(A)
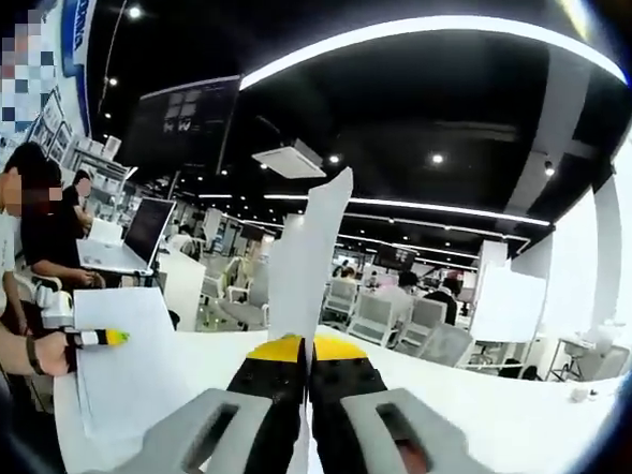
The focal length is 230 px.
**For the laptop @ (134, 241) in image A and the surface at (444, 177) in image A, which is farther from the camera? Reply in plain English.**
The surface at (444, 177) in image A is further away.

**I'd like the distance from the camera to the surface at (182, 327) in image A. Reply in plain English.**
I'd estimate 1.84 metres.

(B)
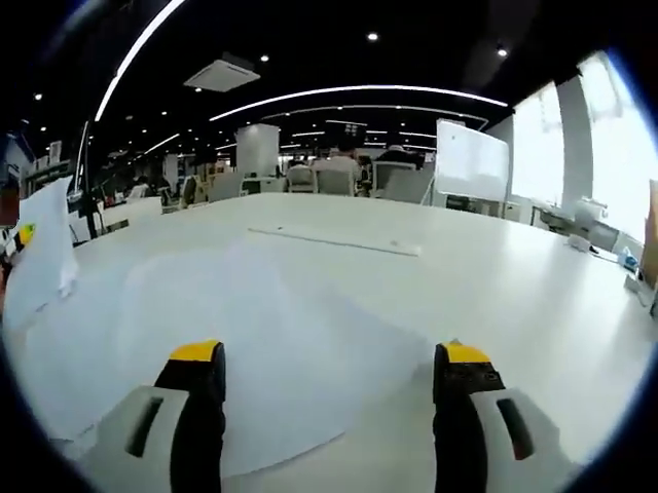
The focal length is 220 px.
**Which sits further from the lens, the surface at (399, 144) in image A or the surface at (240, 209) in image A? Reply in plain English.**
The surface at (240, 209) in image A, it's more distant.

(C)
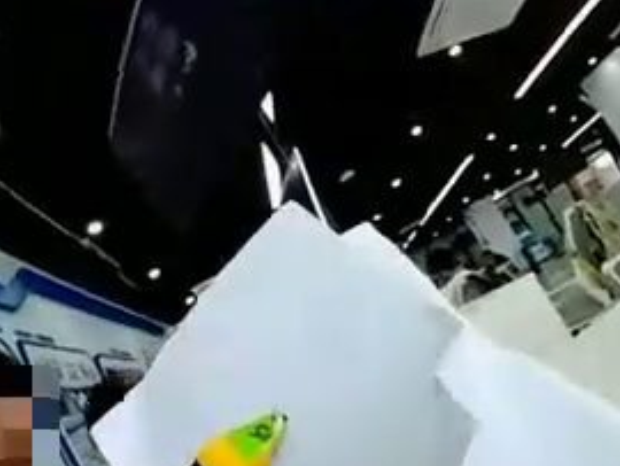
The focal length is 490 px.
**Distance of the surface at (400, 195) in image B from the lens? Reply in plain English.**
Estimated at 1.06 metres.

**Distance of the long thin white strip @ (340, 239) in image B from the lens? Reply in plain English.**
Roughly 0.34 metres.

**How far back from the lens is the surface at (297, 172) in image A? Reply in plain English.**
3.75 metres.

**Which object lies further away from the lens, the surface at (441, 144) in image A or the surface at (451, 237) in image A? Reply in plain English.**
I think the surface at (451, 237) in image A.

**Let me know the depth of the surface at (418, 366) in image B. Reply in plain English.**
0.11 metres or so.

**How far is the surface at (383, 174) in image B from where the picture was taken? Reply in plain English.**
The camera is 2.07 metres from the surface at (383, 174) in image B.

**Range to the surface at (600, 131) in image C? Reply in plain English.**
It's roughly 4.89 metres from the lens.

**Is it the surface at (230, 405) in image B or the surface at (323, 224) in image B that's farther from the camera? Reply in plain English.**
It would be the surface at (323, 224) in image B.

